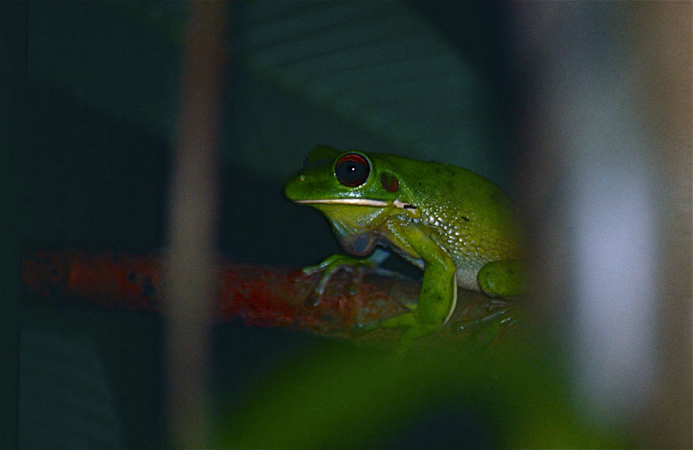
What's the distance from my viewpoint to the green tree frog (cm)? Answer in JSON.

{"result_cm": 14.6}

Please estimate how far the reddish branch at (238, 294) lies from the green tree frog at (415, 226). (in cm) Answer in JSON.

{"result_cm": 5.2}

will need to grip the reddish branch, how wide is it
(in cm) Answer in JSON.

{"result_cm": 1.5}

